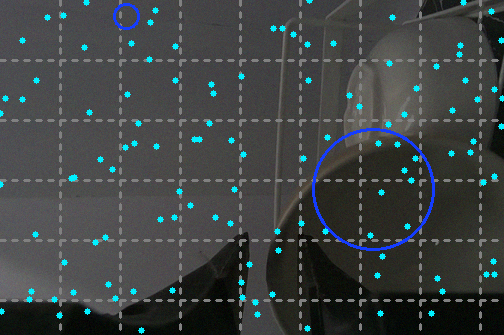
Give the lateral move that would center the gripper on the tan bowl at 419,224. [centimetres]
Right 6.5 centimetres
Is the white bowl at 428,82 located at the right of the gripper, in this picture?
Yes
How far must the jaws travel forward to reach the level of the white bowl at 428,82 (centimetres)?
Approximately 7.3 centimetres
